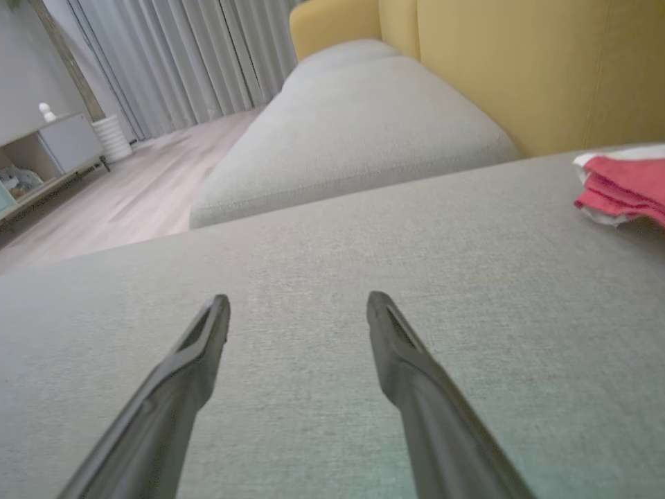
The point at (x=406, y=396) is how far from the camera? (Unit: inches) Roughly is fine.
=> around 3 inches
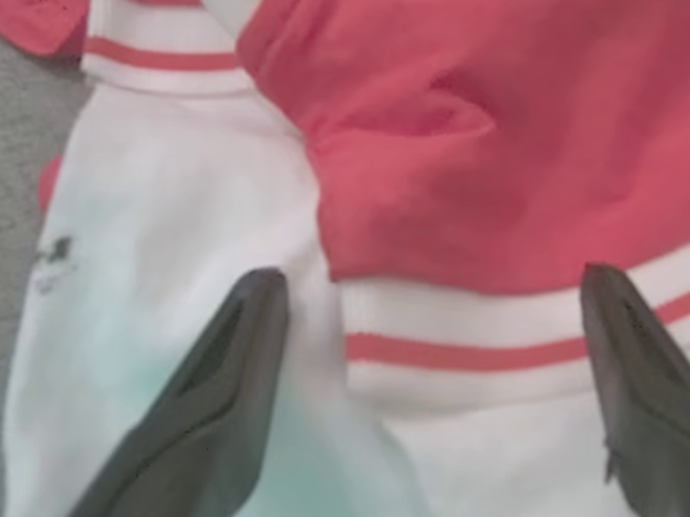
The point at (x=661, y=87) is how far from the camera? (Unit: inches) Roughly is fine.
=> around 5 inches
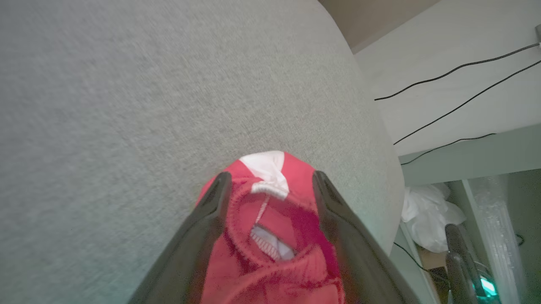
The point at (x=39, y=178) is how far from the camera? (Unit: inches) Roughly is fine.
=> around 3 inches
